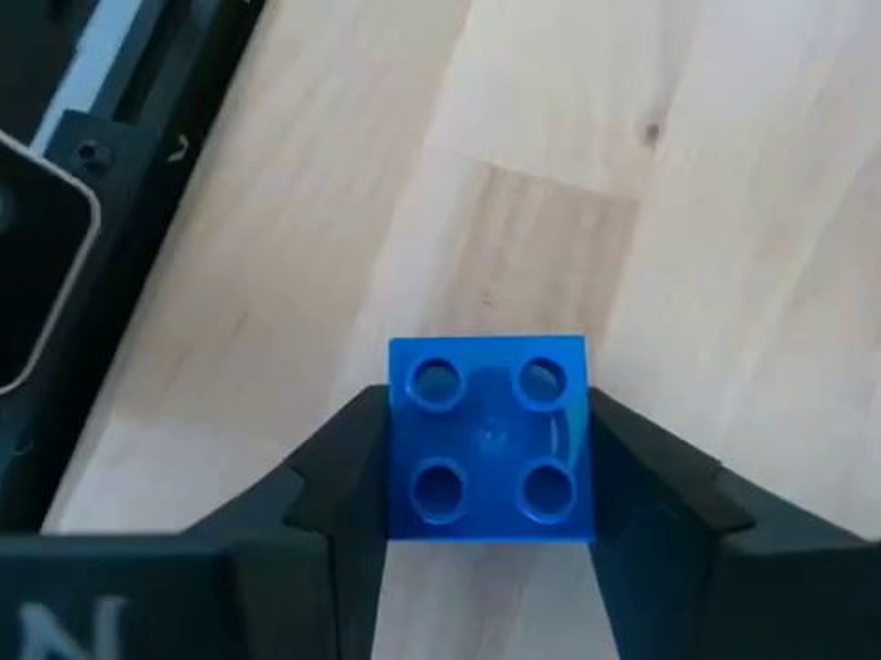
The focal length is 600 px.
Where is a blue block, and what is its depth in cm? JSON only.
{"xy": [487, 393], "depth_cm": 9.7}
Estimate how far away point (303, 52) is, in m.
0.131
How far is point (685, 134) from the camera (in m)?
0.117
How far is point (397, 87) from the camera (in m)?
0.127
